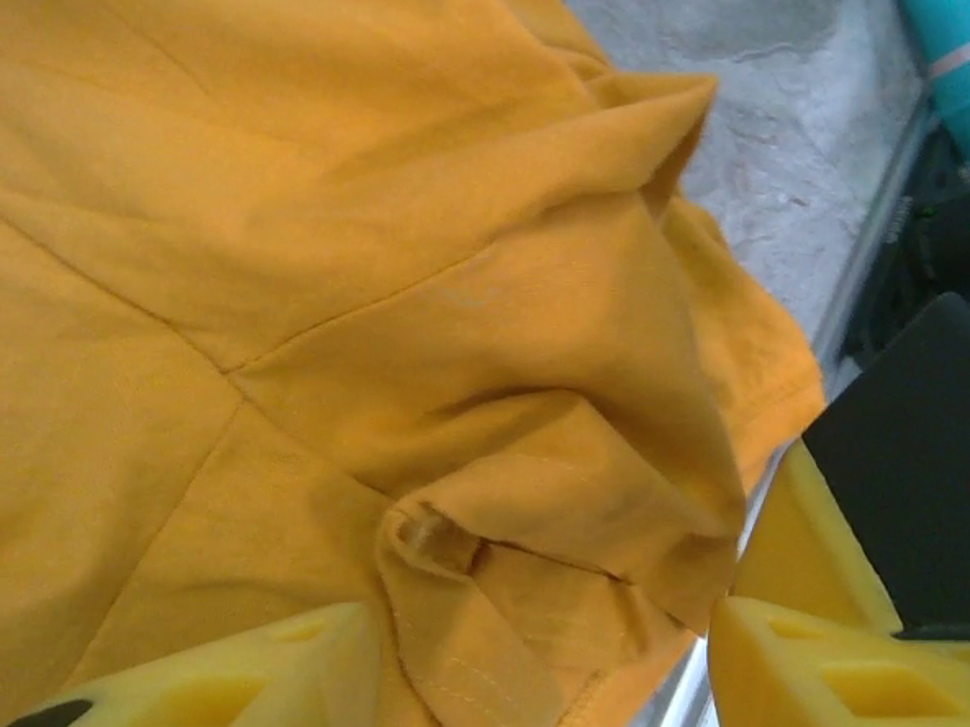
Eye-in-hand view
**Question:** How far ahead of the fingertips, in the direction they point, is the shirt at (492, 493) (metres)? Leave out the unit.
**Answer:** 0.041

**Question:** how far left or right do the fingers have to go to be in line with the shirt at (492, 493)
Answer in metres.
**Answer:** left 0.010

